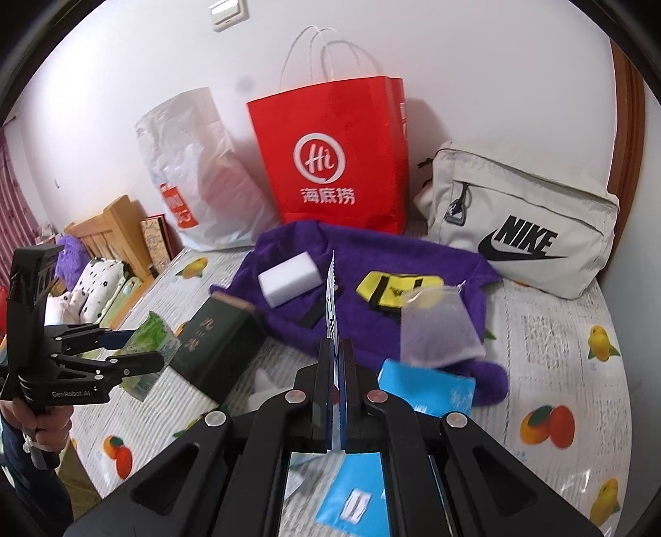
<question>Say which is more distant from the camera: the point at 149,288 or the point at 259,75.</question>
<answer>point at 149,288</answer>
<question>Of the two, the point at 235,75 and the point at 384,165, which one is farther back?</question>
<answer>point at 235,75</answer>
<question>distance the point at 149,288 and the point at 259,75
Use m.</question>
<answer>0.510</answer>
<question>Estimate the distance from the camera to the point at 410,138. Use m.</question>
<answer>0.398</answer>
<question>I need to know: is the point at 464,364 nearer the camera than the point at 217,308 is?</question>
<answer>Yep.</answer>
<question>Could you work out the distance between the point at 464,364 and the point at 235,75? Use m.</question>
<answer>0.641</answer>
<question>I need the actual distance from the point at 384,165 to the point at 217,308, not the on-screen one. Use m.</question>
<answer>0.294</answer>
